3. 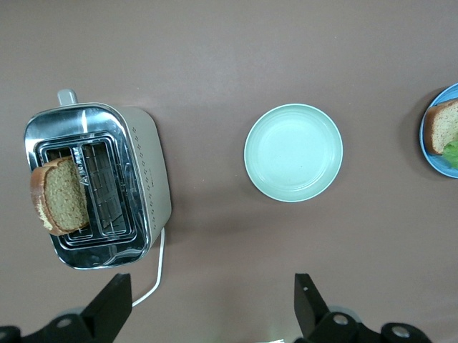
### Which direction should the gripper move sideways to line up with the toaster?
left

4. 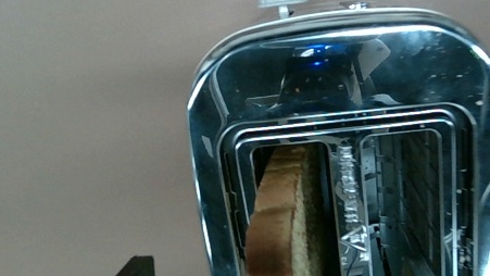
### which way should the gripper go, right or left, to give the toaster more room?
left

